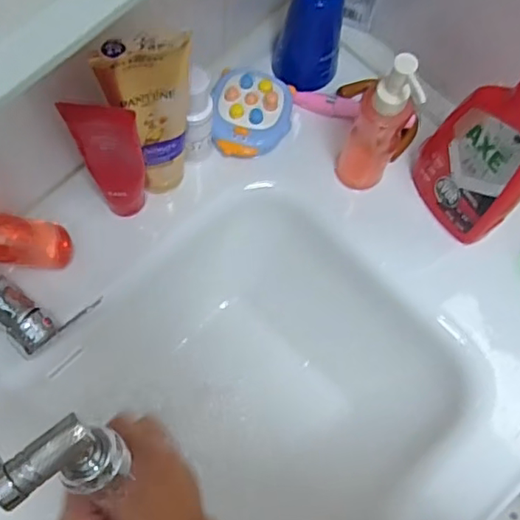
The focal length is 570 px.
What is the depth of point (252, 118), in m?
0.564
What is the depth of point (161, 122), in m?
0.459
